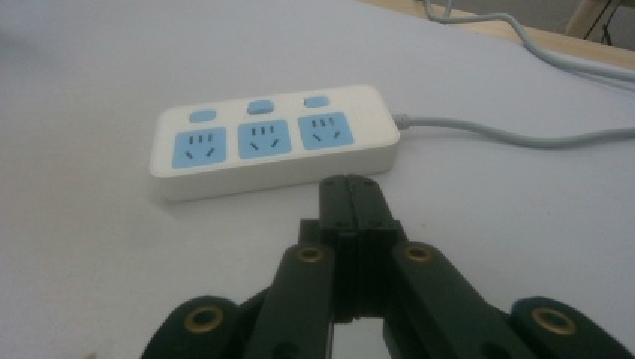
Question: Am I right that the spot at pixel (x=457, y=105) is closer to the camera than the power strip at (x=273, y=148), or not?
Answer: no

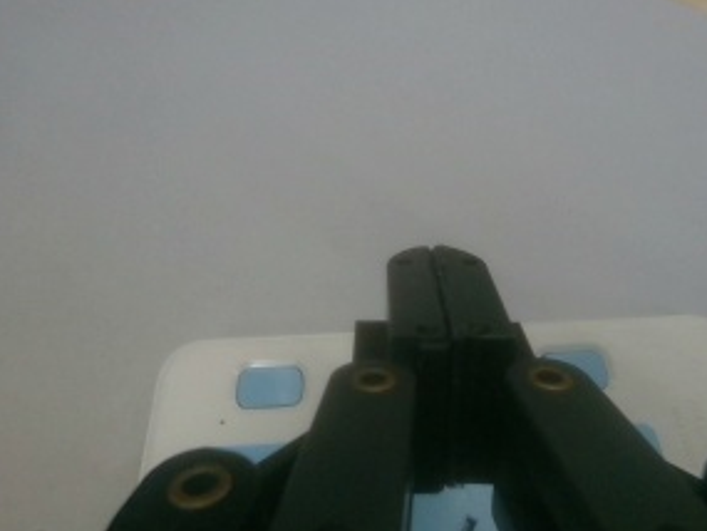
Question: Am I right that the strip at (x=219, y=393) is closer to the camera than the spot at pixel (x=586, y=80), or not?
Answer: yes

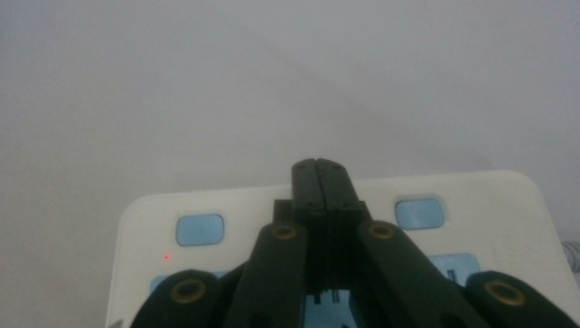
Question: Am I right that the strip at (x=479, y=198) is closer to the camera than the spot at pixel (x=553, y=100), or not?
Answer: yes

